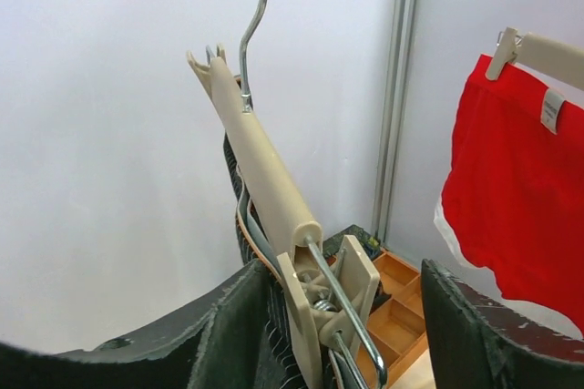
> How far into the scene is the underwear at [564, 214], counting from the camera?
Estimated at 36.6 cm.
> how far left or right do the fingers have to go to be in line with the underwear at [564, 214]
About 20.5 cm to the right, I think.
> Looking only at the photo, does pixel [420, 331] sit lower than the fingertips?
Yes.
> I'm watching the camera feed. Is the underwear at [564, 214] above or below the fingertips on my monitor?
In the picture, the underwear at [564, 214] is above the fingertips.
